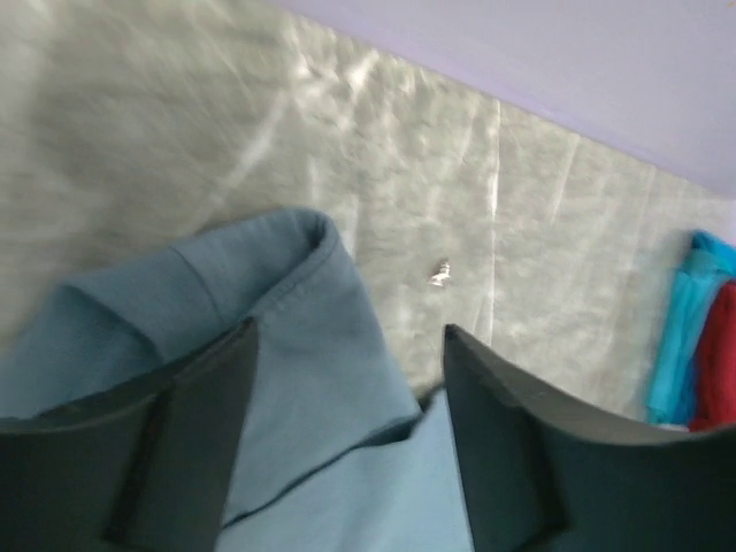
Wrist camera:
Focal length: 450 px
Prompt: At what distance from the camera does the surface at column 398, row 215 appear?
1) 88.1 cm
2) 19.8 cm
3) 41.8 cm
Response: 2) 19.8 cm

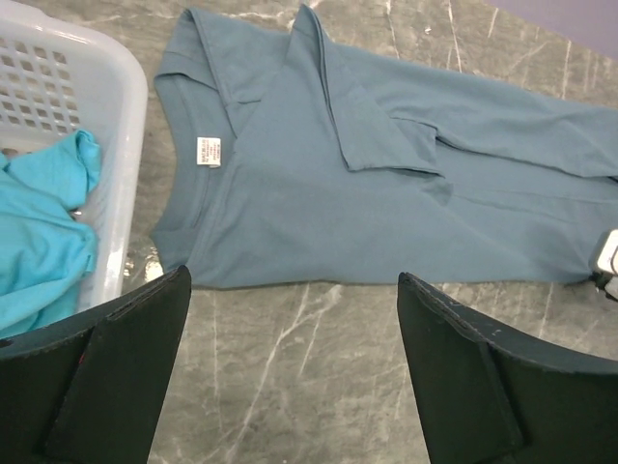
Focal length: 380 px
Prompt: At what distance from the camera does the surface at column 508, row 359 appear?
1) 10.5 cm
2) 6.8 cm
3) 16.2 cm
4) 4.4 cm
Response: 2) 6.8 cm

